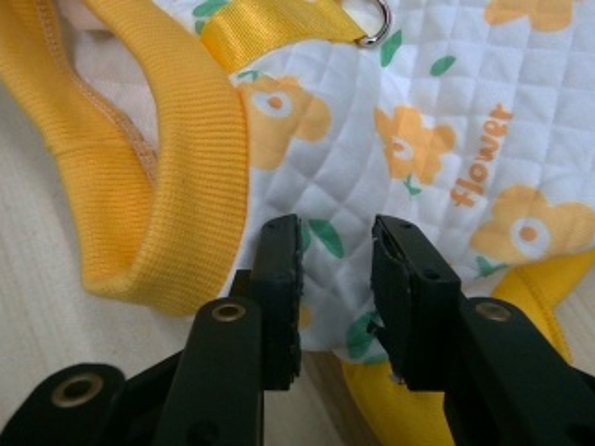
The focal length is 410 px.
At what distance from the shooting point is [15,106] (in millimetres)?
136

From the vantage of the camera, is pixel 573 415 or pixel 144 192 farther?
pixel 144 192

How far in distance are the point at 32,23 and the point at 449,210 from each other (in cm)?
13.3

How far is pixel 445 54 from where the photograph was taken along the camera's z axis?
0.124 meters

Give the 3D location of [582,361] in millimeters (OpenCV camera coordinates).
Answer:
(86, 42, 121)

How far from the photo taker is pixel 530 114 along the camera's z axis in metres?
0.128

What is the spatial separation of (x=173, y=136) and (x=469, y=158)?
0.090m

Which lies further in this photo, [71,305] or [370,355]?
[71,305]

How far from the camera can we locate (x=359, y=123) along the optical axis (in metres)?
0.118

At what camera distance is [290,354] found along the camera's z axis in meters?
0.073

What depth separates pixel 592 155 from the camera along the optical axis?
123mm

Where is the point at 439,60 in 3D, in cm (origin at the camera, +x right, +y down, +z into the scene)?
(4.3, -4.9, 12.1)

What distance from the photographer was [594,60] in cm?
12.9

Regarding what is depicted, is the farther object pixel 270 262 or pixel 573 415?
pixel 270 262

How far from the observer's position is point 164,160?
0.268 ft

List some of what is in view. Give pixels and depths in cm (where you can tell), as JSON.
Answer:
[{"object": "yellow collar", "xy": [158, 186]}, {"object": "yellow strap", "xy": [270, 23], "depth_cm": 11.8}, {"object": "metal ring", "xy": [376, 26]}]

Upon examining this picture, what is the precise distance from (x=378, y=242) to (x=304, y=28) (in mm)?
66
